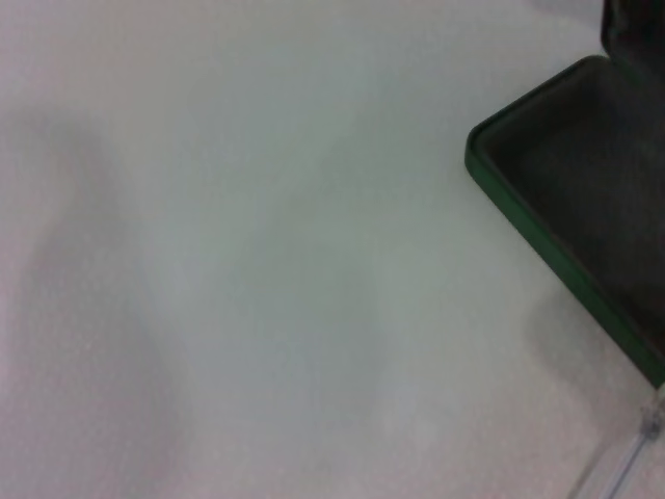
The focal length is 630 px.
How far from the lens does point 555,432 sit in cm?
20.5

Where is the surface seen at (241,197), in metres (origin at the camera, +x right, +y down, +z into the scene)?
(-0.039, -0.022, 0.251)

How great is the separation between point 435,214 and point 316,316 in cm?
6.0

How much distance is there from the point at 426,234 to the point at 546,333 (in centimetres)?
5.5

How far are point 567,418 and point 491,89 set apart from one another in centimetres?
13.1

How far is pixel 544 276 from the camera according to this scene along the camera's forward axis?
0.741 ft

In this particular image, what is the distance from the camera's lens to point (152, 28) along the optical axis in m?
0.290

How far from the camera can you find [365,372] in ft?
0.717

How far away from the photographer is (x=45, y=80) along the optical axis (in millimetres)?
285

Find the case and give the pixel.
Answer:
[582, 187]

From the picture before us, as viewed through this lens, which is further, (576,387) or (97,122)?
(97,122)

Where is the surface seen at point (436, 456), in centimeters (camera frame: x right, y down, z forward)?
(3.2, 6.7, 20.5)

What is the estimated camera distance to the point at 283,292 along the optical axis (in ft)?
0.768

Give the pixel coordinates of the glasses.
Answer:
[631, 466]

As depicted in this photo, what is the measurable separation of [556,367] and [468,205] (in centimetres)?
6.7

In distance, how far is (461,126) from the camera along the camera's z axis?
253 millimetres

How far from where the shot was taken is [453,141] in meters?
0.251
